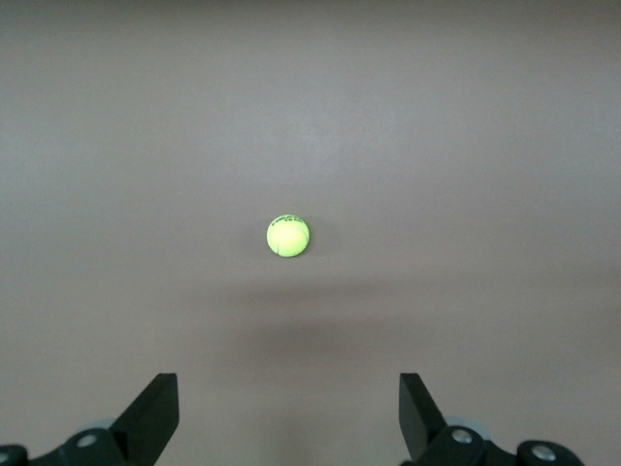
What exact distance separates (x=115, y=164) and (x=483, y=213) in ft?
2.011

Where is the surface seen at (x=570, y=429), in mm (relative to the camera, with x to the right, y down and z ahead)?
(447, 335, 650)

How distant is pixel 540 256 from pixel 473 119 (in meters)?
0.251

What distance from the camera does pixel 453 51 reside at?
586 millimetres

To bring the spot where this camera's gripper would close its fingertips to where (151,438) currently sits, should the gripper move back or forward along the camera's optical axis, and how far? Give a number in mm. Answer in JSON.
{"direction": "back", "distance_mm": 37}

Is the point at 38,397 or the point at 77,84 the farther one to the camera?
the point at 38,397

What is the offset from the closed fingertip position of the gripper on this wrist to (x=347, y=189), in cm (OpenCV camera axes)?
(6.6, -14.0, 45.2)

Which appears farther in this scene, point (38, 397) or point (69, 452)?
point (38, 397)

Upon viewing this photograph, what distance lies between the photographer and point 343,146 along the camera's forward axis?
23.93 inches

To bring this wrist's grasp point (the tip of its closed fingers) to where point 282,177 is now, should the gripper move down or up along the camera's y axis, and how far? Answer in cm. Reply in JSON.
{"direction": "up", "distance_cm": 16.1}

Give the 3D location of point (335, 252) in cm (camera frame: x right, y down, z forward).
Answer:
(3.6, 2.6, 62.9)

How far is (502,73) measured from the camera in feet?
1.926

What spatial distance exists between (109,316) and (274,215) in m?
0.341

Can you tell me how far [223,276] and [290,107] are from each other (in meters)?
0.300

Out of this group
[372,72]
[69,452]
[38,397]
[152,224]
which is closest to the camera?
[69,452]

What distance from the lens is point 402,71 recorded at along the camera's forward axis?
591 mm

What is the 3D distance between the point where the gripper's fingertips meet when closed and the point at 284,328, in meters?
0.492

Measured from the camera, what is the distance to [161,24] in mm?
594

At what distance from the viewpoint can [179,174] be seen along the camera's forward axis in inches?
24.45

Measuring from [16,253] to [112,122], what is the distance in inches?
11.19

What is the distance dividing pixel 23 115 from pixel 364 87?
56.1 centimetres

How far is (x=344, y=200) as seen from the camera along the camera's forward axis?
61.8 cm

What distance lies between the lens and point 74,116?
0.615 meters

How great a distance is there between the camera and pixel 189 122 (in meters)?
0.611

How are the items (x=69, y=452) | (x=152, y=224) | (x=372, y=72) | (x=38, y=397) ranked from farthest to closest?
(x=38, y=397) > (x=152, y=224) > (x=372, y=72) > (x=69, y=452)

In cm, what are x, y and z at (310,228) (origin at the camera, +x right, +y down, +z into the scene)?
(-0.6, -1.4, 62.5)

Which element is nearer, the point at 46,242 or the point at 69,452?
the point at 69,452
